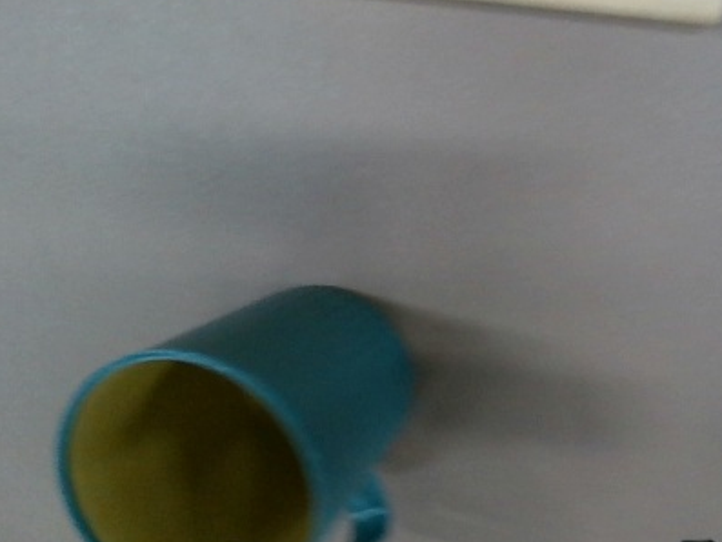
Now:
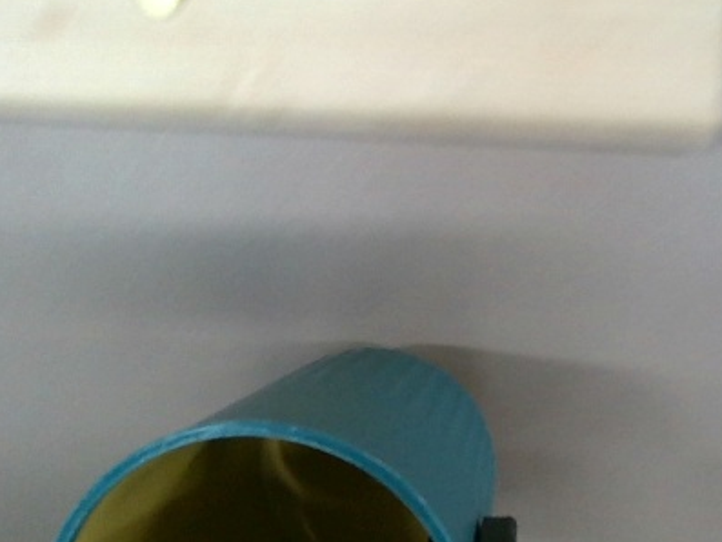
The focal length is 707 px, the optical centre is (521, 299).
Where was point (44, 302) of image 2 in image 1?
[106, 145]
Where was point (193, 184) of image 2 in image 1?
[242, 44]
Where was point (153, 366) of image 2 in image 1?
[200, 208]
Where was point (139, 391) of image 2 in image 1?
[187, 230]
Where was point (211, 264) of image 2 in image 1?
[255, 119]
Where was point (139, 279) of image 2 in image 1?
[190, 128]
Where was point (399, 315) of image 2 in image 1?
[419, 175]
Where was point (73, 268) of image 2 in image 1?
[132, 115]
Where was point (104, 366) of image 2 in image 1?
[157, 206]
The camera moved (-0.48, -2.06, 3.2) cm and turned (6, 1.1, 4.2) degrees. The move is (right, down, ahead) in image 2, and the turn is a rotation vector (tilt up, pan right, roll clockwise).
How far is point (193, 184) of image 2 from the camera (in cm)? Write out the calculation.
In image 1: (242, 44)
Lens distortion: small
Corrected for the turn = (242, 44) rotated by (-6, -1.1, -4.2) degrees = (220, 144)
Parallax in y = 144 − 184 = -40 px
Pixels from centre = 144 − 299 = -155 px
Depth = (focal length × move down − pixels from centre × move ahead) / parallax = (707 × (-2.06) − (-155) × 3.2) / (-40) = (-1456.42 − (-496)) / (-40) = -960.42 / (-40) = 24.0 cm
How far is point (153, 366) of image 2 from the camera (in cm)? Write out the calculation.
In image 1: (200, 208)
Lens distortion: small
Corrected for the turn = (200, 208) rotated by (-6, -1.1, -4.2) degrees = (182, 306)
Parallax in y = 306 − 366 = -60 px
Pixels from centre = 306 − 299 = 7 px
Depth = (focal length × move down − pixels from centre × move ahead) / parallax = (707 × (-2.06) − 7 × 3.2) / (-60) = (-1456.42 − 22.4) / (-60) = -1478.82 / (-60) = 24.6 cm
